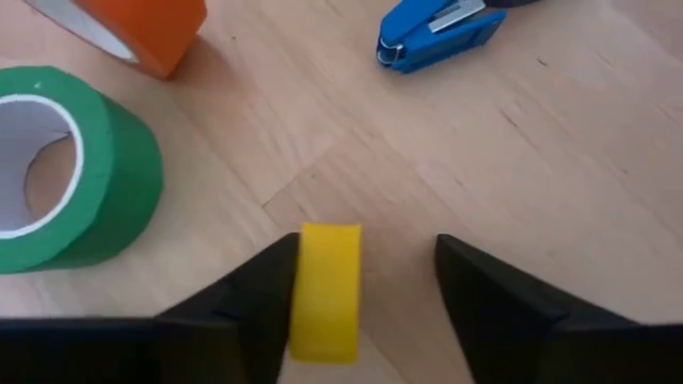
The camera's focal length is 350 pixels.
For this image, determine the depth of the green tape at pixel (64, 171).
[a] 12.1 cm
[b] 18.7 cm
a
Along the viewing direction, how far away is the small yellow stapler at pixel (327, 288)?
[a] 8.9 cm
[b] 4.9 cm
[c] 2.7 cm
a
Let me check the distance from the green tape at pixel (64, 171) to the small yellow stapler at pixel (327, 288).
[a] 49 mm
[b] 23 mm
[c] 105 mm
c
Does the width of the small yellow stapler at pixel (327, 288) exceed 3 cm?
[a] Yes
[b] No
b
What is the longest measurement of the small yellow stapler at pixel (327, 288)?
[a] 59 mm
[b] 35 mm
b
